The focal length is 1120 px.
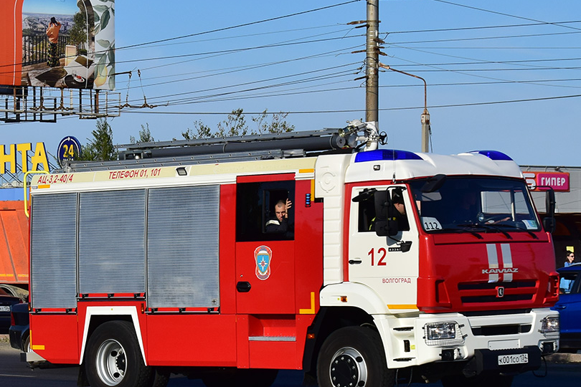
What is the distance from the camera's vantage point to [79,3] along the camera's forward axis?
52.5 metres

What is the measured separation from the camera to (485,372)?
37.3ft

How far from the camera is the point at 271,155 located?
42.1ft

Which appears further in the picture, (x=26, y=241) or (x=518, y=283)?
(x=26, y=241)

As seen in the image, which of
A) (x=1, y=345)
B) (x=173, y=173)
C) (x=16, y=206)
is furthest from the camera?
(x=16, y=206)

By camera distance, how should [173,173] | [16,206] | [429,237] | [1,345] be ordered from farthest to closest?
[16,206]
[1,345]
[173,173]
[429,237]

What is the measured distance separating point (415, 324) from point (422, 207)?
1.22 m

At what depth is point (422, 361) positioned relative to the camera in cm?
1113

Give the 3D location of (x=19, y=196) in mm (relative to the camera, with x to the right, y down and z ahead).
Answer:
(-15362, 179, 63344)

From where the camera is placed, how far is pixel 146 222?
44.5 feet

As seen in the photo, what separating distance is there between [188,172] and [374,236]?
2741mm

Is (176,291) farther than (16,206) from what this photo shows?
No

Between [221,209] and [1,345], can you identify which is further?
[1,345]

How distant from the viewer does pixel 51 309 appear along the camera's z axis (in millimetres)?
14513

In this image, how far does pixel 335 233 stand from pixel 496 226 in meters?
1.72

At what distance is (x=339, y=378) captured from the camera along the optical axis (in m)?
11.8

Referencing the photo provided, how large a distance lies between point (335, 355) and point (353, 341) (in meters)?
0.28

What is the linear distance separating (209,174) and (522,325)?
3.98 m

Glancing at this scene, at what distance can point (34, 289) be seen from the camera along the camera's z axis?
581 inches

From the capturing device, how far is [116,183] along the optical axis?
13.9 meters

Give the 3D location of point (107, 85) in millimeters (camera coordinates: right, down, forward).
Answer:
(-8882, -5233, 54056)

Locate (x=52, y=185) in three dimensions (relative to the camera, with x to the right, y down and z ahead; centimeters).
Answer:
(-311, -11, 1464)

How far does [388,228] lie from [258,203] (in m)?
1.86
